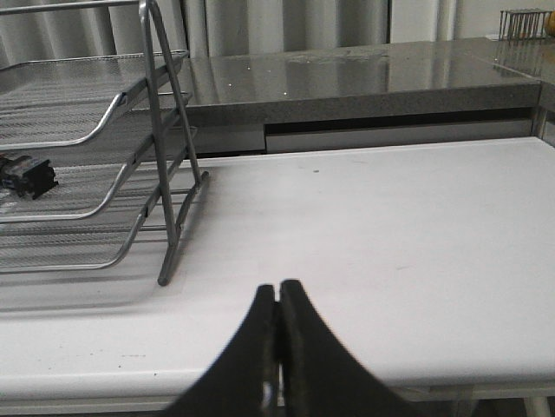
When pixel (274, 253) and the rack at (105, 122) are compared by camera distance, the farther is pixel (274, 253).
The additional distance from the camera to pixel (95, 236), beyond pixel (489, 327), is 16 centimeters.
Pixel (465, 36) sits deeper in the scene than pixel (100, 300), by 82 centimeters.
